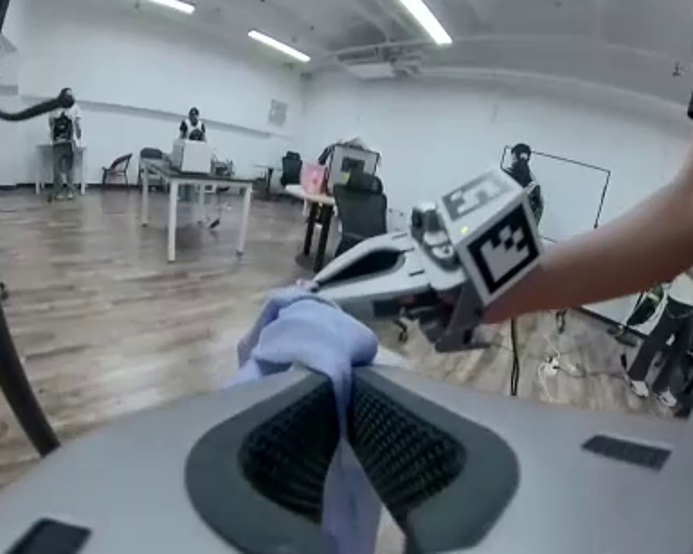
What's the camera's distance to pixel (206,342) (m)? Roughly is fine. Answer: The depth is 1.4 meters.
Depth to pixel (342,164), please. [m] Roughly is fine. Answer: Depth: 2.3 meters.
Find the depth of pixel (141,81). [m] Roughly is fine. Answer: I'd estimate 3.0 meters.
How far apart are pixel (553,137) and pixel (206,342) in real space, point to point (m)? Roughly is fine. Answer: I'd say 4.4 meters.
What's the camera depth reading for pixel (564,394) (m)? Roughly is fine. Answer: Around 1.5 meters.
hey which is further back, pixel (540,94) or pixel (360,58) Answer: The more distant is pixel (360,58).
Pixel (553,137) — depth (m)? Roughly is fine. Answer: About 2.8 meters from the camera.
